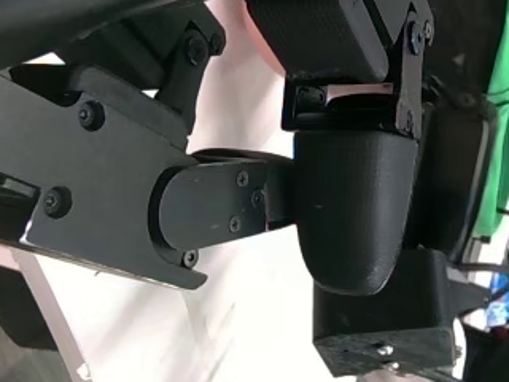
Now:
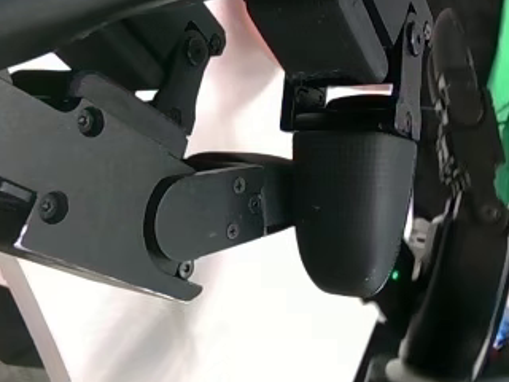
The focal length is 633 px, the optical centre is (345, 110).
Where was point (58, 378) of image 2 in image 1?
[71, 359]
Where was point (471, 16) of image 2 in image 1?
out of view
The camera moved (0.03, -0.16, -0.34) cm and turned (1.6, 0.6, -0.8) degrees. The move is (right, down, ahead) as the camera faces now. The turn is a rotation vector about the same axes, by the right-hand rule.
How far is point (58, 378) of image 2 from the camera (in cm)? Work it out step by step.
Match in image 1: (71, 359)
Lens distortion: small
Corrected for the turn = (71, 359) rotated by (-1.6, -0.6, 0.8) degrees = (56, 377)
Parallax in x = 56 - 58 = -2 px, too small to triangulate
Estimated depth ≈ 28.1 cm
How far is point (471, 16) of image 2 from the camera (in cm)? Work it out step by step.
Match in image 1: out of view, so can't triangulate
Estimated depth ≈ 95.5 cm
